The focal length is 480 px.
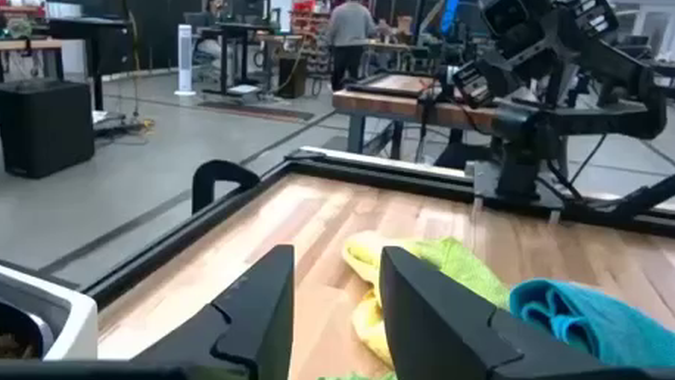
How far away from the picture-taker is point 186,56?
16.968ft

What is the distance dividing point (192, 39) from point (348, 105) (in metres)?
4.031

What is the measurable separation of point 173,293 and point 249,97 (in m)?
5.403

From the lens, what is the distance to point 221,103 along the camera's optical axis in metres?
5.321

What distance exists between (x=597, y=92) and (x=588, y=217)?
0.182 m

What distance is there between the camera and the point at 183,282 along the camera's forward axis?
44.9 centimetres

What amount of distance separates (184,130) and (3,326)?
14.864 feet

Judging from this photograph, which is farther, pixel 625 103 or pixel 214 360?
pixel 625 103

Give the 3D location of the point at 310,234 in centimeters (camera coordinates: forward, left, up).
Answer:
(58.3, 3.5, -5.5)

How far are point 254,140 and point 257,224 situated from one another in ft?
12.361

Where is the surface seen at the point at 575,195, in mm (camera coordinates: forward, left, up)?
(722, -346, -7)

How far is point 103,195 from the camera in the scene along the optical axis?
280.4 cm

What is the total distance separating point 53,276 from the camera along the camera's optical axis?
6.321 ft

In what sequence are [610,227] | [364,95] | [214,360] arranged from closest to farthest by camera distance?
[214,360] < [610,227] < [364,95]

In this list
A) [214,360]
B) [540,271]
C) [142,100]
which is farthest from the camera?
[142,100]

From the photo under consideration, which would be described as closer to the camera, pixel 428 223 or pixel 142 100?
pixel 428 223

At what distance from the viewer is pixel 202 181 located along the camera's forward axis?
2.262 ft

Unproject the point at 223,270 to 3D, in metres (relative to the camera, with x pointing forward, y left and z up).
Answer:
(0.479, 0.117, -0.081)

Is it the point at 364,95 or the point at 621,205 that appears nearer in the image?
the point at 621,205

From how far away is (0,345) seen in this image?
17.6cm

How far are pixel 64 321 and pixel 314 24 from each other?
17.926 feet

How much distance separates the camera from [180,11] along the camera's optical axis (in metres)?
5.296

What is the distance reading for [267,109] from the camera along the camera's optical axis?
5.260m
